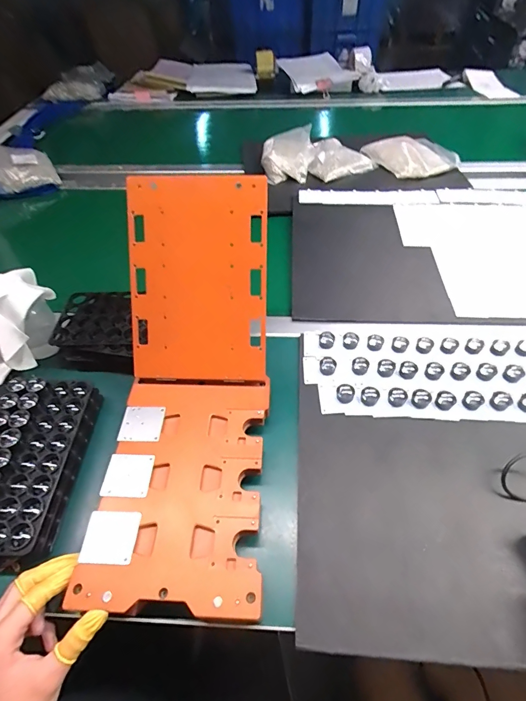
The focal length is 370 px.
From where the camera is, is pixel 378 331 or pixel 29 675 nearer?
pixel 29 675

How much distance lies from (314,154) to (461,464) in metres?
0.73

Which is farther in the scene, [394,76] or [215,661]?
[394,76]

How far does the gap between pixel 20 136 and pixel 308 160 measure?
0.80 metres

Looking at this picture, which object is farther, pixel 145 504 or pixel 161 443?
pixel 161 443

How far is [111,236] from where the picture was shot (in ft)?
3.43

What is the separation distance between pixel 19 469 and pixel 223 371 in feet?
0.78

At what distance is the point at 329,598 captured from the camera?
13.61 inches

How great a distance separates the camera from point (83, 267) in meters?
1.12

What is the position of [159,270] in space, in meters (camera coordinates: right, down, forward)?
(-0.121, -0.094, 0.433)

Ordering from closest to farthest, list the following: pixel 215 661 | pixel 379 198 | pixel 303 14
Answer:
1. pixel 215 661
2. pixel 379 198
3. pixel 303 14

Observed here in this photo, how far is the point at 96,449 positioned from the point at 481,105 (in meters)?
1.41

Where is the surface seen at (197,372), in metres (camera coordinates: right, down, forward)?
(-0.080, 0.027, 0.452)

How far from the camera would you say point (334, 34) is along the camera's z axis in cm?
193.2

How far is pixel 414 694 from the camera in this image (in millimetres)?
651

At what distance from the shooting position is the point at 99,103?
3.994 feet

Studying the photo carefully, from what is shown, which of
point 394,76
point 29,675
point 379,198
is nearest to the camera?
point 29,675

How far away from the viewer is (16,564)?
36.9 cm

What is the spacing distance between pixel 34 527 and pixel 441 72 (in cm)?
165.0

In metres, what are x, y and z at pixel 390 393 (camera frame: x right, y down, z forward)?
(0.158, 0.053, 0.460)

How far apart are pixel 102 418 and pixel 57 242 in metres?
0.71

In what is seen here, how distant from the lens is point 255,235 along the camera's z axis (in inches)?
16.57

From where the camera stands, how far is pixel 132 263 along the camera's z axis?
1.420ft
